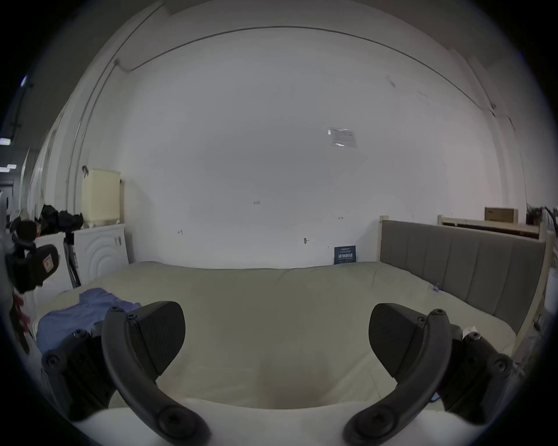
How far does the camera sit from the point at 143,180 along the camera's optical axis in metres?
1.14

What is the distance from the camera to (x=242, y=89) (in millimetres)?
1090

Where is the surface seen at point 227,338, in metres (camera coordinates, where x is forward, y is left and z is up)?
(0.415, 0.160, -0.355)

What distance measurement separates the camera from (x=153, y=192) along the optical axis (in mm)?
1145

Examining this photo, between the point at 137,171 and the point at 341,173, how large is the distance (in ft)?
5.90

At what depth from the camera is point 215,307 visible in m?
0.59

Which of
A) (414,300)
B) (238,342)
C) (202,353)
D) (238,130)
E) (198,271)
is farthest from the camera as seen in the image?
(238,130)

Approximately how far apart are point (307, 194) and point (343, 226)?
361 mm

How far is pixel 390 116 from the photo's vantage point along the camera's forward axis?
1120 mm

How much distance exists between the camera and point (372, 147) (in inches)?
44.86

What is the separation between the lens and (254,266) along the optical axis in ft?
3.88

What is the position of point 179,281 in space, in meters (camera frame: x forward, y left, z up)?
(0.822, 0.588, -0.340)

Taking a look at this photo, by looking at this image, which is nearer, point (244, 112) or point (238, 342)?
point (238, 342)

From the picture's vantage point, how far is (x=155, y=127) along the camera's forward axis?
3.603 ft

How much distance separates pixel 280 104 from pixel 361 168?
827 mm

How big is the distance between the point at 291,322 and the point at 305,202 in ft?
2.73

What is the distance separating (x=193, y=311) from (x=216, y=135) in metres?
1.20

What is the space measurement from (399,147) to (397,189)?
40.5 cm

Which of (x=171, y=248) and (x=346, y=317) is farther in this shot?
(x=171, y=248)

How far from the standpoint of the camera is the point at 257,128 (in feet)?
3.67

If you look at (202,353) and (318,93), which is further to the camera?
(318,93)

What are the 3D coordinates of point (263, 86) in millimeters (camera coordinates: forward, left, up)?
(1091, 131, 1170)

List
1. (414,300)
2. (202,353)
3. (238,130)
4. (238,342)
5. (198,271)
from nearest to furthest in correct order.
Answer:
1. (202,353)
2. (238,342)
3. (414,300)
4. (198,271)
5. (238,130)
